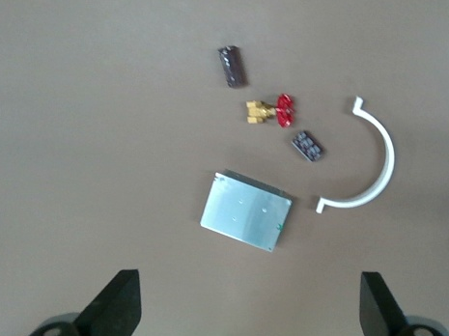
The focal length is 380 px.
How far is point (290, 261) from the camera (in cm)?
66.5
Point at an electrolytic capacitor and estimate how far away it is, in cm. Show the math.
Position in the image: (233, 66)
Opposite edges: (227, 47), (238, 87)
Apparent span = sqrt((238 - 227)^2 + (87 - 47)^2) = 41 px
True span ≈ 6.4 cm
Depth = focal length * true span / apparent span = 380 * 6.4 / 41 = 59.3 cm
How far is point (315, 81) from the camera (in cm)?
60.1
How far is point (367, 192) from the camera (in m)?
0.61
